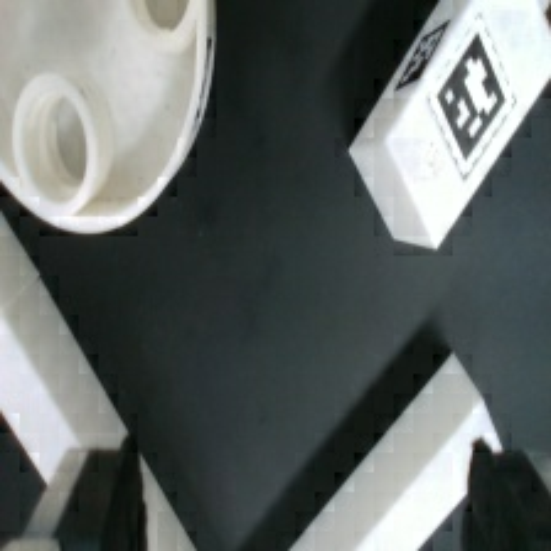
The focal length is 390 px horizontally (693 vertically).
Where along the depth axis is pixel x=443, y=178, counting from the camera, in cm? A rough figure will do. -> 16cm.
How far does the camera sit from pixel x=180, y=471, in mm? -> 215mm.
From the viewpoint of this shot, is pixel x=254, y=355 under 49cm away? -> Yes.
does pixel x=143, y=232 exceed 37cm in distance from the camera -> No.
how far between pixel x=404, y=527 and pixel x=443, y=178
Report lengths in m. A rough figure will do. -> 0.10m.
